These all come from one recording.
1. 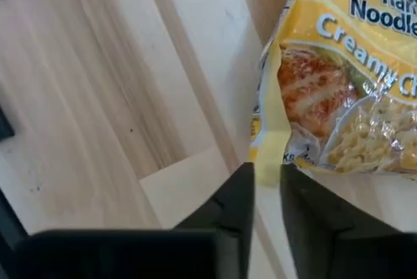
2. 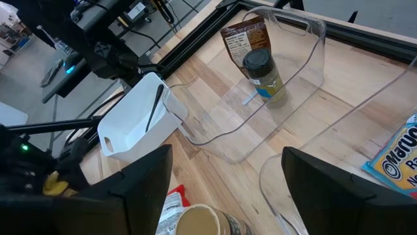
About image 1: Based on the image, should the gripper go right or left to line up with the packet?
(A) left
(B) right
(B) right
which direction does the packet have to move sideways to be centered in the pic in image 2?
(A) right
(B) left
(B) left
